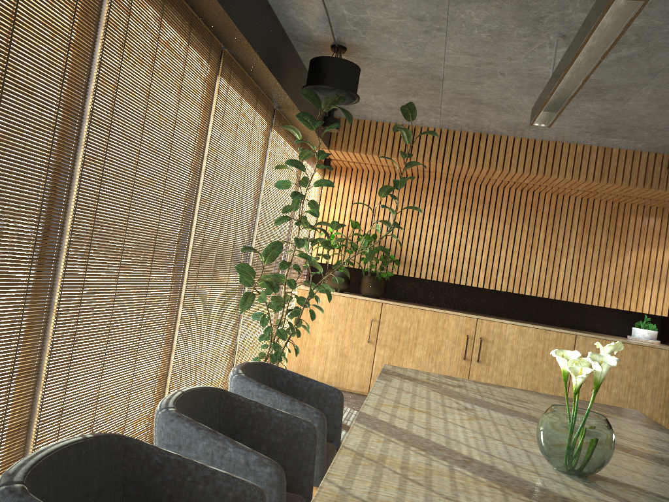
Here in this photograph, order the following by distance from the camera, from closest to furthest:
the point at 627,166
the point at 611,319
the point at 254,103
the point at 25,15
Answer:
the point at 25,15
the point at 254,103
the point at 627,166
the point at 611,319

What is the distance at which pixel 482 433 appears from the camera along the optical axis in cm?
274

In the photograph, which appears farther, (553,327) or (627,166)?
(553,327)

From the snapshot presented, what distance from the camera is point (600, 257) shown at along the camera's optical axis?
25.7 feet

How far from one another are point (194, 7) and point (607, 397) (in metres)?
6.45

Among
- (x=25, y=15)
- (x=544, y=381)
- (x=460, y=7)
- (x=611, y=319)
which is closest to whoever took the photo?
(x=25, y=15)

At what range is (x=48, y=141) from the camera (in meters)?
2.56

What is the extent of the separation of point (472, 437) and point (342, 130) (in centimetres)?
529

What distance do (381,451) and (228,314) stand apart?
3635 millimetres

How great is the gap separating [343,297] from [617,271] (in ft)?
12.2

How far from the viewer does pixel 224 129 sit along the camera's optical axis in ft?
14.8

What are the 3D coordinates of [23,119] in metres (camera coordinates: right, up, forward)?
(-1.28, 0.54, 2.39)

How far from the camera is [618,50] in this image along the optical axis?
4.27 m

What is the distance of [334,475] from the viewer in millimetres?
1871

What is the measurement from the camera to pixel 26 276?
2.55 meters

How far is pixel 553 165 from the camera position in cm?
690

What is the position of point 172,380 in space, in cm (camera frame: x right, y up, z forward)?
(-119, -95, 427)

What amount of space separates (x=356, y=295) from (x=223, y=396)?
5230 millimetres

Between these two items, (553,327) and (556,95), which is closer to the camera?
(556,95)

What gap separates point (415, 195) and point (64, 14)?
6.40 meters

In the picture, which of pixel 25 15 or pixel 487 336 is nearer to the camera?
pixel 25 15

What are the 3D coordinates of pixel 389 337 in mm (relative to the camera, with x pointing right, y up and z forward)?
(718, -1139, 7624)

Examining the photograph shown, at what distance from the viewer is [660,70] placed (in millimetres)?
4483
